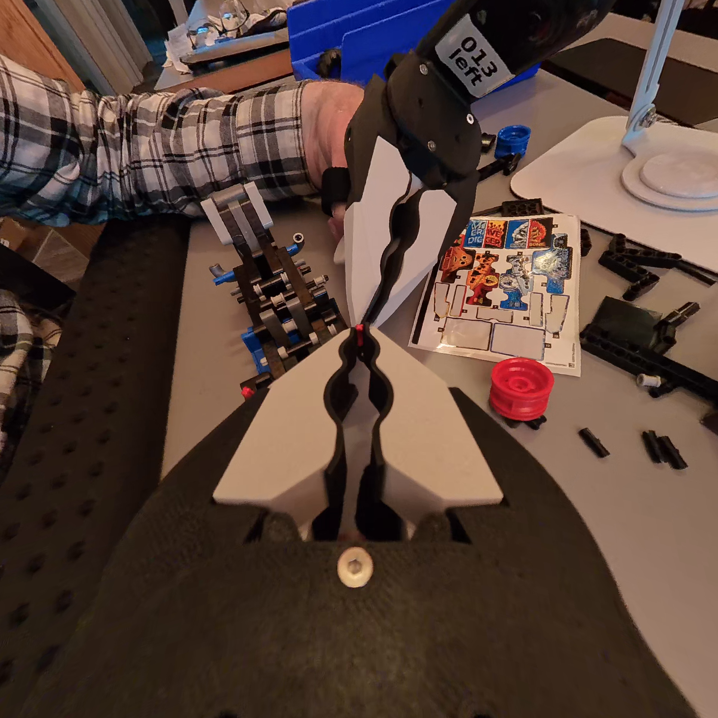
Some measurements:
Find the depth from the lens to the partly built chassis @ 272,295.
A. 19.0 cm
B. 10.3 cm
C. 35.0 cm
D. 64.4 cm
A. 19.0 cm
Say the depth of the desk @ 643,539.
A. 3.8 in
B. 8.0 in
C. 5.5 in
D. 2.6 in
C. 5.5 in
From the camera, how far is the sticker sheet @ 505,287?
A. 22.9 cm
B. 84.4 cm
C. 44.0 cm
A. 22.9 cm
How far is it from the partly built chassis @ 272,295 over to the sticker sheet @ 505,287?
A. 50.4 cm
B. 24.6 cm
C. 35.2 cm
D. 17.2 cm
D. 17.2 cm
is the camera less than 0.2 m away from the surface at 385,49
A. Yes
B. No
B. No
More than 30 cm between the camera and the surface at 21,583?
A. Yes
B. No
B. No
